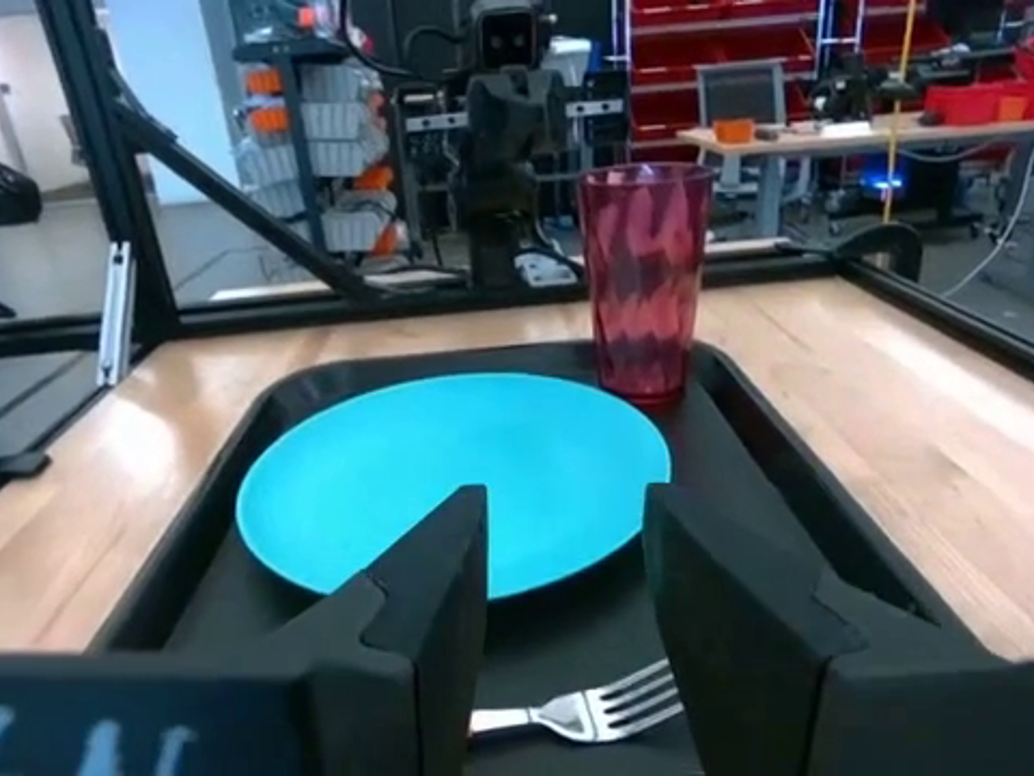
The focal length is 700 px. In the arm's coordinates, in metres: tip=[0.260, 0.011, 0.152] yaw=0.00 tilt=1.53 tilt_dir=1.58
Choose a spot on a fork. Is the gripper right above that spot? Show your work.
Fork: at (602, 714)
Going straight down, the gripper lands: below the picture
Offset right in the picture ≈ 0.014 m
Offset up in the picture ≈ 0.101 m
Picture right, in the arm's axes = (cos(yaw), sin(yaw)) = (cos(0.00), sin(0.00)) = (1.000, 0.000)
Picture up, in the arm's axes = (-sin(yaw), cos(yaw)) = (0.000, 1.000)
Move = offset right * picture right + offset up * picture up = 0.014 * (1.000, 0.000) + 0.101 * (0.000, 1.000) = (0.014, 0.101) m
New position = tip + move = (0.260, 0.011) + (0.014, 0.101) = (0.274, 0.112) m
Length of the move = sqrt(0.014^2 + 0.101^2) = 0.102 m
Lined up (within 0.02 m)? 0.102 >= 0.02, so no
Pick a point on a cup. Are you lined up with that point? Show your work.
Cup: at (645, 201)
Going straight down, the gripper lands: below the picture
Offset right in the picture ≈ 0.073 m
Offset up in the picture ≈ 0.313 m
Picture right, in the arm's axes = (cos(yaw), sin(yaw)) = (cos(0.00), sin(0.00)) = (1.000, 0.000)
Picture up, in the arm's axes = (-sin(yaw), cos(yaw)) = (0.000, 1.000)
Move = offset right * picture right + offset up * picture up = 0.073 * (1.000, 0.000) + 0.313 * (0.000, 1.000) = (0.073, 0.313) m
New position = tip + move = (0.260, 0.011) + (0.073, 0.313) = (0.333, 0.324) m
Length of the move = sqrt(0.073^2 + 0.313^2) = 0.321 m
Lined up (within 0.02 m)? 0.321 >= 0.02, so no
